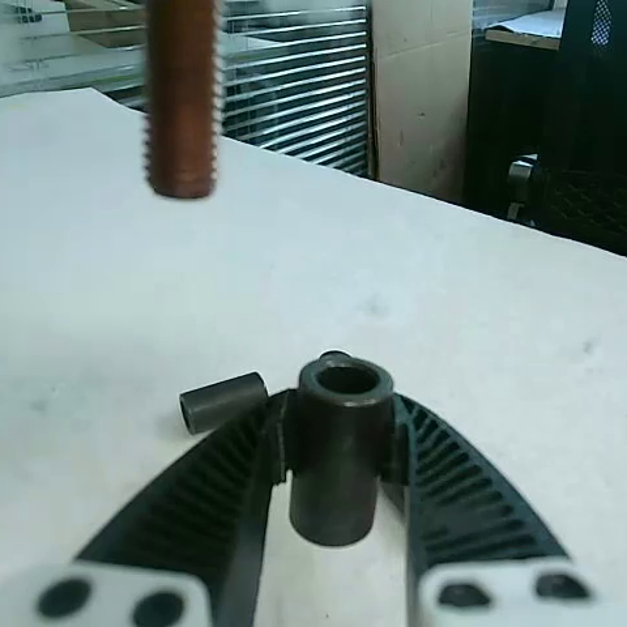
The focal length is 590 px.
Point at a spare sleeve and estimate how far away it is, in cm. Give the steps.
Position in the image: (222, 404)
Endpoints: (183, 415), (266, 391)
Span in pixels = √((266 - 183)² + (415 - 391)²) = 86 px
Actual span ≈ 3.6 cm
Distance from the camera = focal length · actual span / span in pixels = 590 · 3.6 / 86 = 24.7 cm
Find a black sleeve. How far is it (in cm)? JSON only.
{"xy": [340, 457], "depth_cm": 11.9}
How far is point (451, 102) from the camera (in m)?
1.553
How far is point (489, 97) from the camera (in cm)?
169.5
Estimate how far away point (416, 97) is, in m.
1.423
